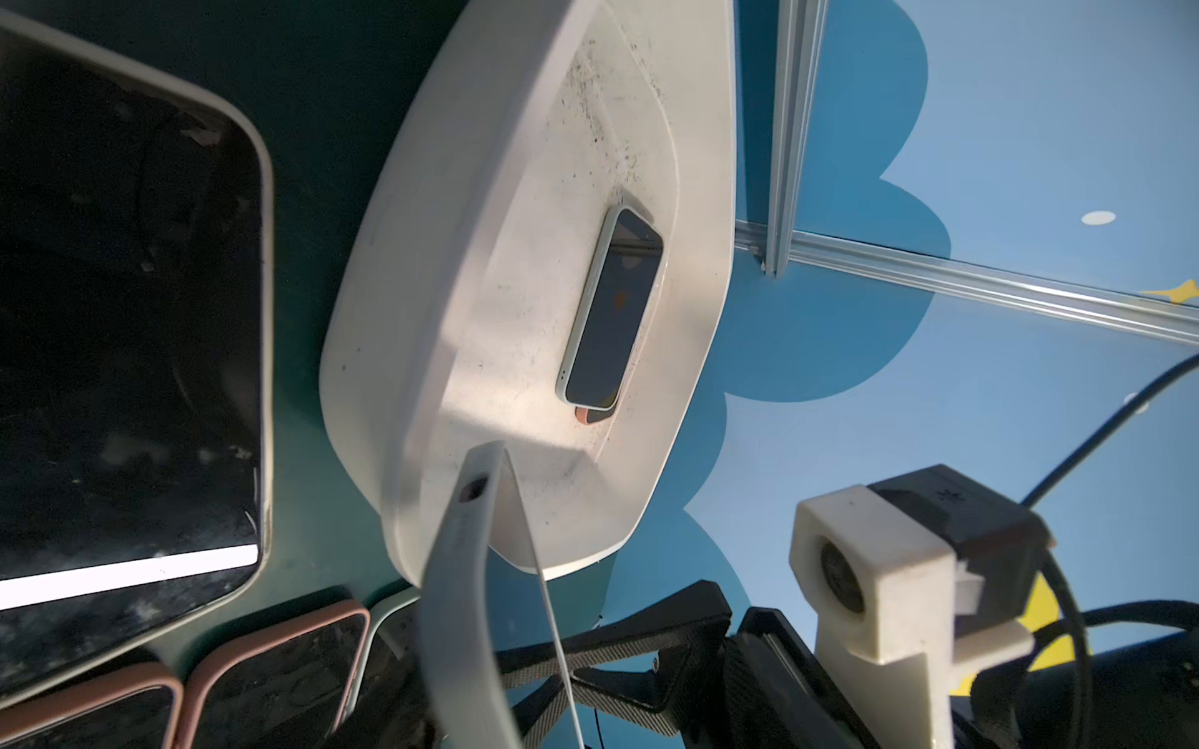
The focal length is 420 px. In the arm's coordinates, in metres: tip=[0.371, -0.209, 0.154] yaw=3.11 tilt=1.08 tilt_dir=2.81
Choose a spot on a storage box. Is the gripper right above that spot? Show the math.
Storage box: at (453, 259)
Spot straight below the gripper: (394, 519)
Offset right in the image ≈ 0.042 m
Offset up in the image ≈ 0.054 m
Image right, in the arm's axes = (cos(yaw), sin(yaw)) = (cos(3.11), sin(3.11)) = (-1.000, 0.032)
Image up, in the arm's axes = (-sin(yaw), cos(yaw)) = (-0.032, -1.000)
Move = offset right * image right + offset up * image up = 0.042 * (-1.000, 0.032) + 0.054 * (-0.032, -1.000) = (-0.044, -0.053) m
Goal = tip + move = (0.371, -0.209) + (-0.044, -0.053) = (0.327, -0.262) m
Length of the move = sqrt((-0.044)^2 + (-0.053)^2) = 0.069 m
Lined up (within 0.02 m)? 0.069 >= 0.02, so no
